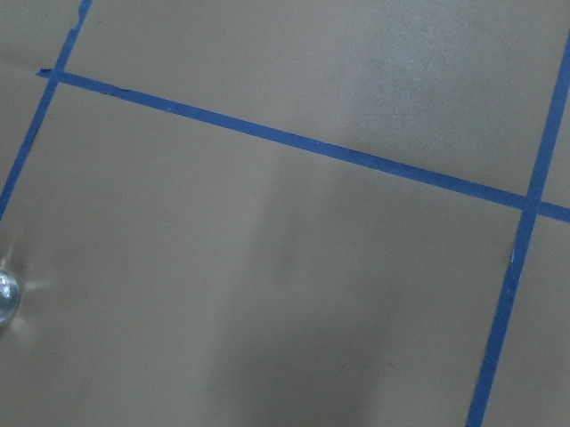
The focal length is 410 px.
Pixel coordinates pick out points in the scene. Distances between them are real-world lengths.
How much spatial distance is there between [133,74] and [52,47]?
0.084 meters

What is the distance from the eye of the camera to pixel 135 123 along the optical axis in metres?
0.347

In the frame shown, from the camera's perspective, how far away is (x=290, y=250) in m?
0.314

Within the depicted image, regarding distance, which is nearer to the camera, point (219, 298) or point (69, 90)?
point (219, 298)

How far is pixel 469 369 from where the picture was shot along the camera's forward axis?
11.28 inches

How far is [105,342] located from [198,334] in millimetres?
75

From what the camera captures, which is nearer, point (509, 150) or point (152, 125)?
point (509, 150)

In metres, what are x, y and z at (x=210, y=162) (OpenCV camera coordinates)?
(-0.061, -0.040, 0.333)

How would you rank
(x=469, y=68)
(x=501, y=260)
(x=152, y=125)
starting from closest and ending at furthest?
(x=501, y=260)
(x=469, y=68)
(x=152, y=125)

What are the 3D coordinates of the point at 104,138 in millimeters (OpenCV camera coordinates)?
(-153, -63, 348)

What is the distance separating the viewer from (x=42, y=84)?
0.364m

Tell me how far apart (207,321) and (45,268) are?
0.473 feet

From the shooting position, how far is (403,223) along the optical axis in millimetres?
307

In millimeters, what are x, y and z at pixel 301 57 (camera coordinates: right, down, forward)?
(13, -127, 337)

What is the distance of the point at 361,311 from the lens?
0.988ft

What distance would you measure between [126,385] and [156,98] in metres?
0.232

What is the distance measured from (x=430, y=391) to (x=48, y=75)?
1.331 feet

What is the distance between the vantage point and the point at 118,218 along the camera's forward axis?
33.6 cm

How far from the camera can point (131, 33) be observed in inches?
14.19

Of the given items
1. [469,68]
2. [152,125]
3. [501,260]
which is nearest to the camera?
[501,260]

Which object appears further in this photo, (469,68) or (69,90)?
(69,90)

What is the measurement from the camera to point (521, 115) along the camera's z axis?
0.308 meters

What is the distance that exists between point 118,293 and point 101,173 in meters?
0.101
